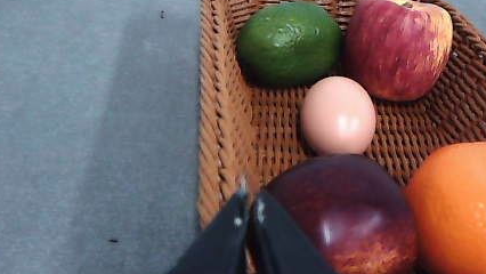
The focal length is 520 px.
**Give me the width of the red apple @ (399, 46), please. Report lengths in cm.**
Approximately 6.8 cm

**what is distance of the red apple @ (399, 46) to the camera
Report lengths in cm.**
Approximately 33.3 cm

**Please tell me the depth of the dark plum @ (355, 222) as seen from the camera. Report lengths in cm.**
Approximately 19.4 cm

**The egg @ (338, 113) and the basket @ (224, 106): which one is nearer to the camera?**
The basket

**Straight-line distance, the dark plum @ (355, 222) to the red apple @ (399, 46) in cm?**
Approximately 16.8 cm

